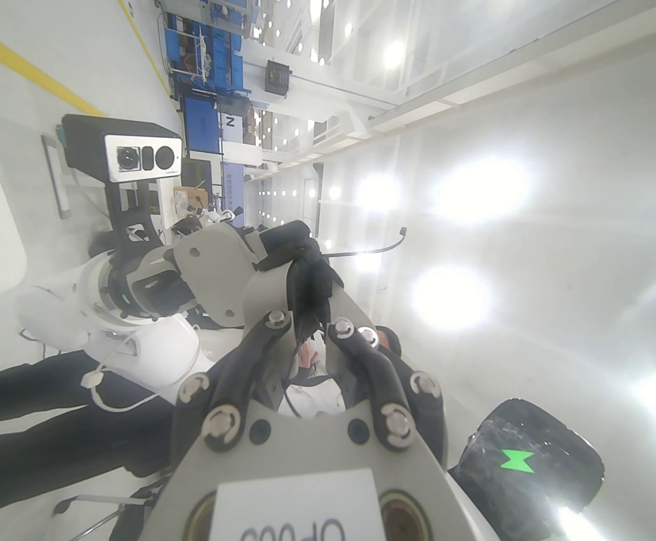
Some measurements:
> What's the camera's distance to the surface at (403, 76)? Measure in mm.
3498mm.
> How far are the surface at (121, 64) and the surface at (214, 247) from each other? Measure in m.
3.417m.
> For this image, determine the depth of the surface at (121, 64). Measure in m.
2.239m.
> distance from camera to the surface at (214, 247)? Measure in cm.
15.0cm.
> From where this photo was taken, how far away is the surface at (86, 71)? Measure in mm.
1585mm.
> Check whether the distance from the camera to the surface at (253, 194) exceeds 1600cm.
No.
